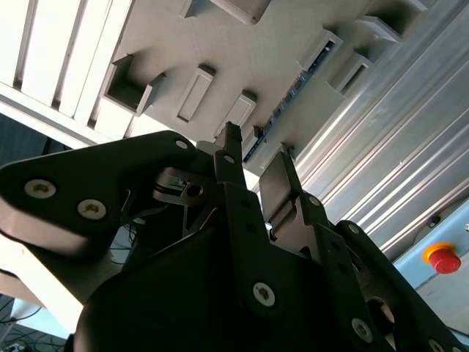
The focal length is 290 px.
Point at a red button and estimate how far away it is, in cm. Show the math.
Position in the image: (444, 259)
Edges: (435, 270), (453, 252)
Apparent span = √((453 − 435)² + (270 − 252)²) = 25 px
Actual span ≈ 2.8 cm
Distance from the camera = focal length × actual span ÷ apparent span = 290 × 2.8 ÷ 25 = 32.5 cm
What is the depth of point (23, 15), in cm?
26.2
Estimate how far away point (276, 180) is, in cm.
15.2
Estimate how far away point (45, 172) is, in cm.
7.4
